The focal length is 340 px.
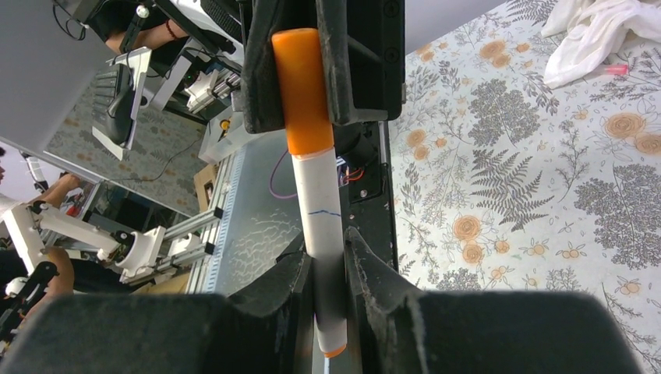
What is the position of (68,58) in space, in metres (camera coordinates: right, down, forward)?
(-1.656, -0.826, 2.084)

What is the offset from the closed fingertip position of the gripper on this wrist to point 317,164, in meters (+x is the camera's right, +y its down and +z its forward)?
(-0.004, -0.026, -0.055)

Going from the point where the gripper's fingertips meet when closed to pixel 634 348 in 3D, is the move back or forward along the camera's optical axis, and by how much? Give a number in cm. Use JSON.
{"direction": "forward", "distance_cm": 18.3}

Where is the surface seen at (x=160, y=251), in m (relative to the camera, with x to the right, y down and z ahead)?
(-0.532, 0.186, 1.032)

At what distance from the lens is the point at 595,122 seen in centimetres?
45.7

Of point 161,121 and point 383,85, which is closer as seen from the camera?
point 383,85

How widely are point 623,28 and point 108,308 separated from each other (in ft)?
2.072

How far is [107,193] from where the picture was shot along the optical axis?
2743mm

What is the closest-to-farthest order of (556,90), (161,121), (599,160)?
(599,160) < (556,90) < (161,121)

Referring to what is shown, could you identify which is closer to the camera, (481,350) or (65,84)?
(481,350)

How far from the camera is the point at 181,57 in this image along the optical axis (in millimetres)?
781

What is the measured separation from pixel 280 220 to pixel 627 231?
596 mm

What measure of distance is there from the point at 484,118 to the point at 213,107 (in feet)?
4.056

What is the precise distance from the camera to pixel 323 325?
119mm

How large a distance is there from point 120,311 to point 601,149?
55.3 cm

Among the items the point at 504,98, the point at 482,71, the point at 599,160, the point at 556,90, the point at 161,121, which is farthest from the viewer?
the point at 161,121

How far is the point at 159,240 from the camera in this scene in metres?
1.025

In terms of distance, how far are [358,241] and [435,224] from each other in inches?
17.20

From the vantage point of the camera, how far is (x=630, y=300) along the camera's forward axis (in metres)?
0.350

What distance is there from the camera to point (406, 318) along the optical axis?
39 mm

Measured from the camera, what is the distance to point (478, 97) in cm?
59.8

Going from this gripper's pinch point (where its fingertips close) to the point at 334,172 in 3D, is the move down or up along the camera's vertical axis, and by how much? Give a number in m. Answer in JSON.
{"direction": "up", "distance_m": 0.024}

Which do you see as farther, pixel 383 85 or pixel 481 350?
pixel 383 85

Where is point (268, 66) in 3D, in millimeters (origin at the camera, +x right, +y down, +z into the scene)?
(-15, -29, 78)

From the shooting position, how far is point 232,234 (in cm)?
85.3

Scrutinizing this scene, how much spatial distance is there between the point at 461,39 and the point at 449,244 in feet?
1.475

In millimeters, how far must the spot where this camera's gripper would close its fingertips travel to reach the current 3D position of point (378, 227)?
449
